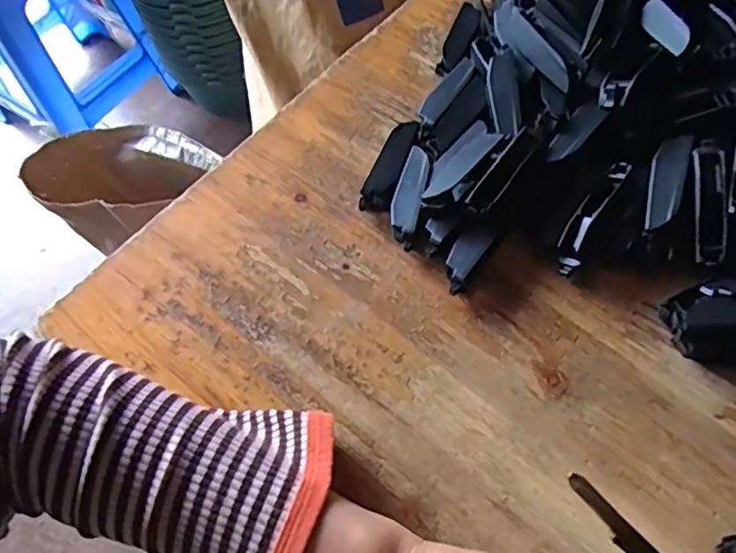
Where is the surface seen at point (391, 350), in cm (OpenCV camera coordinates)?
(1.3, 4.3, 33.2)

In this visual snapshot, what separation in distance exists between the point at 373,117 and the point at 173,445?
0.262 metres

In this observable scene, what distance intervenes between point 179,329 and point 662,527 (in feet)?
0.924

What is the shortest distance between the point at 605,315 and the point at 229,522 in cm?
23.4

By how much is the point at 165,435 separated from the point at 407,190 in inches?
7.85

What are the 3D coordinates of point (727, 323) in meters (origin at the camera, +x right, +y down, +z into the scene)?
(0.187, 0.024, 0.298)

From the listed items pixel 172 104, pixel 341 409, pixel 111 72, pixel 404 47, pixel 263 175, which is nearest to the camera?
pixel 341 409

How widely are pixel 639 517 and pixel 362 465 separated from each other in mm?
142

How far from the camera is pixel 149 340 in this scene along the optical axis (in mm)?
341

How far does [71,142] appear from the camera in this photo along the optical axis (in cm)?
68.5

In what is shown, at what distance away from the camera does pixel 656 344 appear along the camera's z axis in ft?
1.070

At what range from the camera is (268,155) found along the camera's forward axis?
1.320 feet

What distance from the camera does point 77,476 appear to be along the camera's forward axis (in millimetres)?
252

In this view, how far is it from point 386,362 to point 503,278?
88mm

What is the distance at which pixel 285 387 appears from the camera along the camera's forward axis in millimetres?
324

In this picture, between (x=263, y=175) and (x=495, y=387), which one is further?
(x=263, y=175)

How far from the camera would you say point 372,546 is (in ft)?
0.787

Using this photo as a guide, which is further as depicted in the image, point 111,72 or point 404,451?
point 111,72

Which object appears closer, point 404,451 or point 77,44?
point 404,451

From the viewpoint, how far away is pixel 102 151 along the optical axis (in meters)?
0.698

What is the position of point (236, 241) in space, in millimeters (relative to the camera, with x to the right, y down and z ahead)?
(-85, -22, 370)

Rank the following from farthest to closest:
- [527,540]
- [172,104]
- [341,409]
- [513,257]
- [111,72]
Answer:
[172,104]
[111,72]
[513,257]
[341,409]
[527,540]

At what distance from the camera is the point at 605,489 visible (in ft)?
0.968
